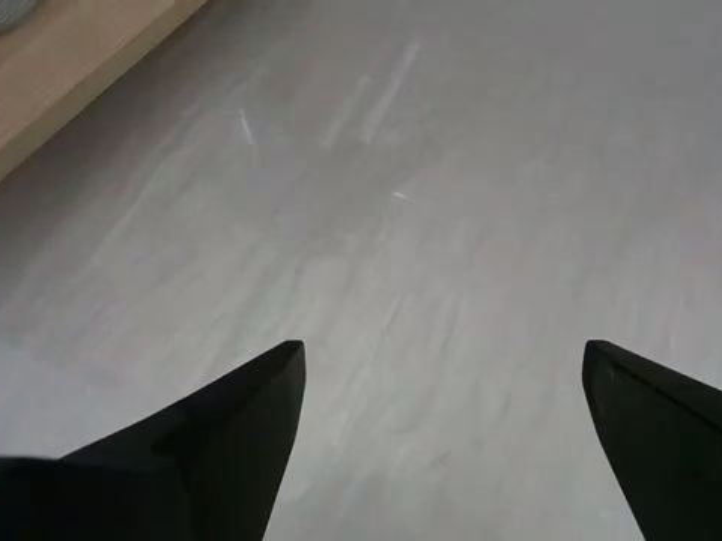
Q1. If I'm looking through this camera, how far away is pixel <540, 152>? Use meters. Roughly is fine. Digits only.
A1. 0.27

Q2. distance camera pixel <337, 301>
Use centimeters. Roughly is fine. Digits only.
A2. 23

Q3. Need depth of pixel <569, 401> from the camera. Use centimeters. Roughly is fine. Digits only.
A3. 21

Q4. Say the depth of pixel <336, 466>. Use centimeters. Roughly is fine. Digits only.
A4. 20

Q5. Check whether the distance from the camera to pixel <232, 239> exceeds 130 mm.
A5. yes

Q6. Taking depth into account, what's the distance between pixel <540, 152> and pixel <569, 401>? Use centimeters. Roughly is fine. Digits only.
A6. 14

